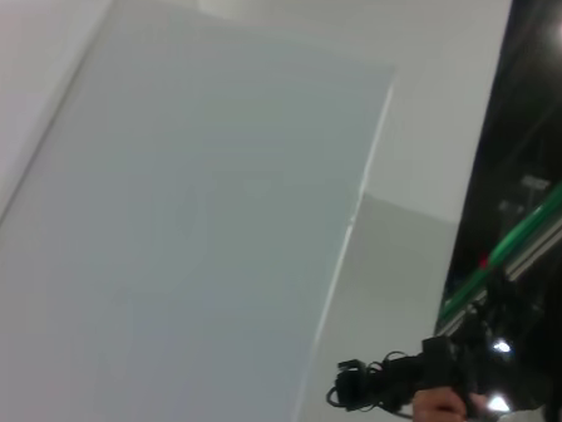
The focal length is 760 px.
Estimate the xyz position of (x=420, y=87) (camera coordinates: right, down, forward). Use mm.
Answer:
(331, -293, 1825)

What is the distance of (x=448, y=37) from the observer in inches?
74.48

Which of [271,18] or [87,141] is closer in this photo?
[87,141]

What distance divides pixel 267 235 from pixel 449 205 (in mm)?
969

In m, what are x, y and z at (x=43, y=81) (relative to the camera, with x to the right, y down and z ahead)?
(-0.252, -0.138, 0.823)

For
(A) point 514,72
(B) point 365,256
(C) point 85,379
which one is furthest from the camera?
(A) point 514,72

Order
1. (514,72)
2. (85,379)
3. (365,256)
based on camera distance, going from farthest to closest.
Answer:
(514,72)
(365,256)
(85,379)

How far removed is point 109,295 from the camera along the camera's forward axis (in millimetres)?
791

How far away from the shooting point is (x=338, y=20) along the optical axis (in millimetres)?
1870

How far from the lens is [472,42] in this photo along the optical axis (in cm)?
189.5

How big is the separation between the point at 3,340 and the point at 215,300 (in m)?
0.213

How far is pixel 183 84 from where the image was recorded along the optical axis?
88.9cm

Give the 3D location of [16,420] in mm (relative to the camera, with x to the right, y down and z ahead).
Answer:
(-254, 202, 736)

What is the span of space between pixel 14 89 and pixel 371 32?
4.067ft

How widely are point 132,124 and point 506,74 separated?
321.9cm

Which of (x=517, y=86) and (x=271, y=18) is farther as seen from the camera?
(x=517, y=86)

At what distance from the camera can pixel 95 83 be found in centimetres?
87.7

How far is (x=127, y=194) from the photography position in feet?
2.733

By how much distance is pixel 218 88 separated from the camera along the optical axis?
891 mm

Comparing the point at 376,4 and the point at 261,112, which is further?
the point at 376,4

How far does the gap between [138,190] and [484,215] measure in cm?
355.6

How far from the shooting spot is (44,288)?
0.785 metres

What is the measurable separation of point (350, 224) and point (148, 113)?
0.260 meters
